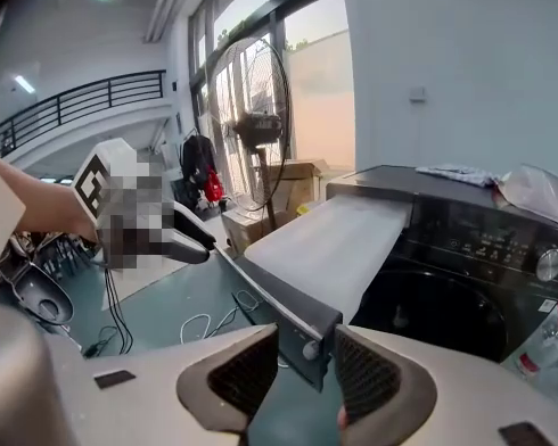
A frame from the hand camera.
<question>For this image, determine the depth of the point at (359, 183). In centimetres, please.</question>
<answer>roughly 35.7 cm</answer>
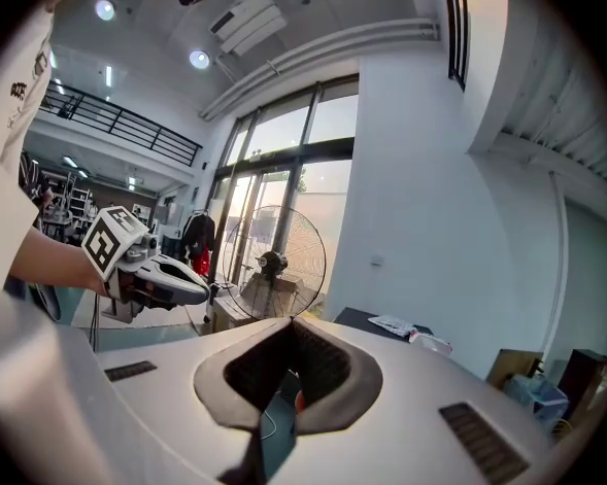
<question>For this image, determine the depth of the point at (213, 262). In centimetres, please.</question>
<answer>roughly 289.2 cm</answer>
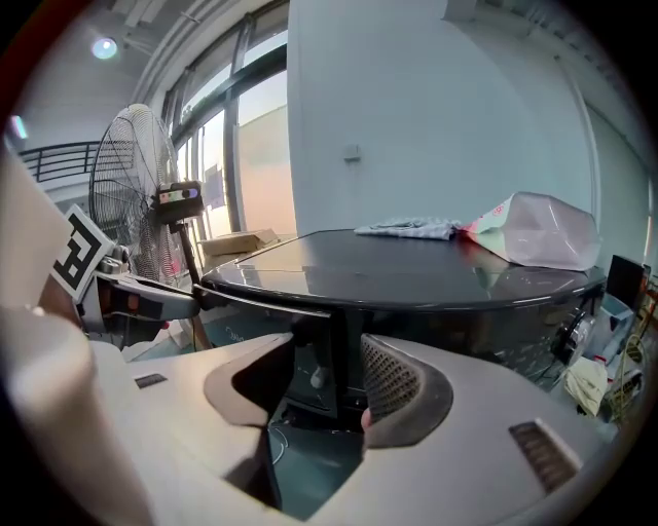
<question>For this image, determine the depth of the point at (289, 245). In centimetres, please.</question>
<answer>roughly 28.5 cm</answer>
